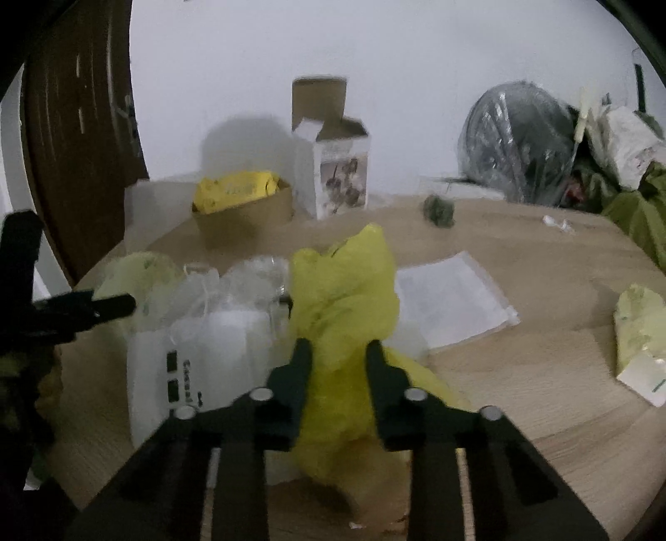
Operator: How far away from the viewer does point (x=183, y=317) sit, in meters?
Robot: 0.153
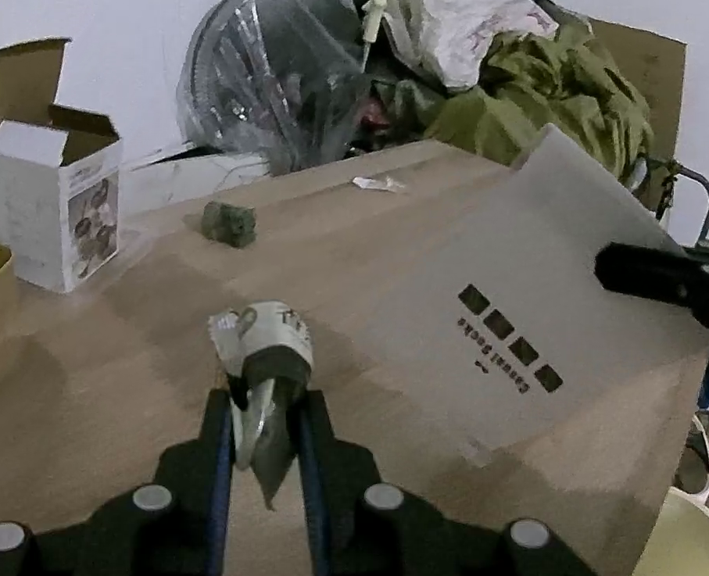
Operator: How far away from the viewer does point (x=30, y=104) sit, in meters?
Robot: 0.336
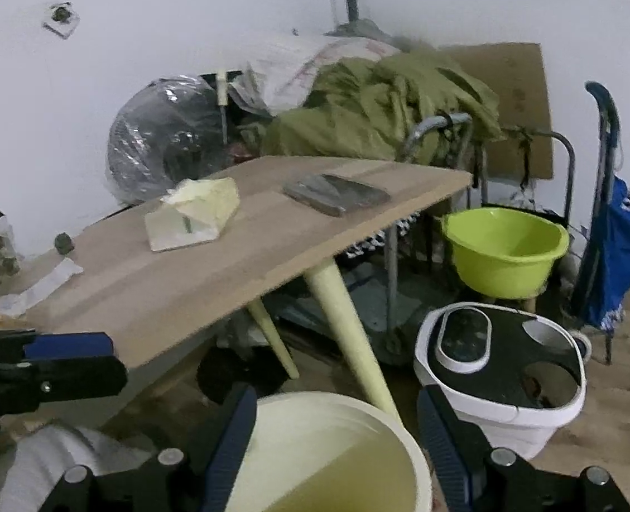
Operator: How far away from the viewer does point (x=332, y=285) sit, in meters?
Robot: 0.455
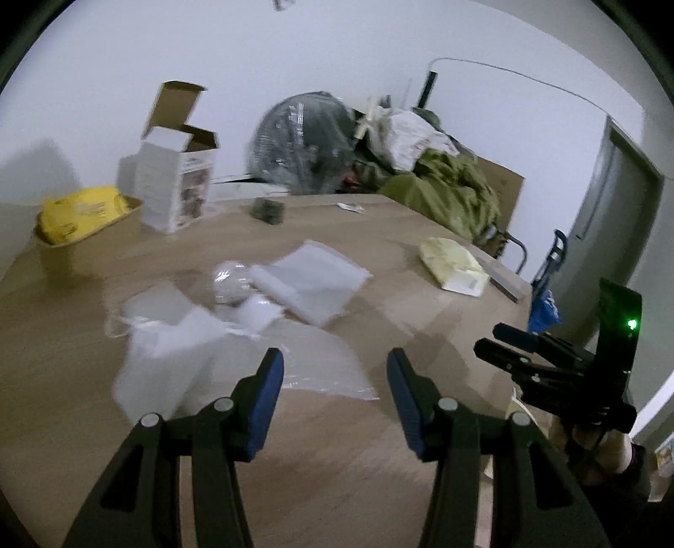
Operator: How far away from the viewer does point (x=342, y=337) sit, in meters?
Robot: 0.262
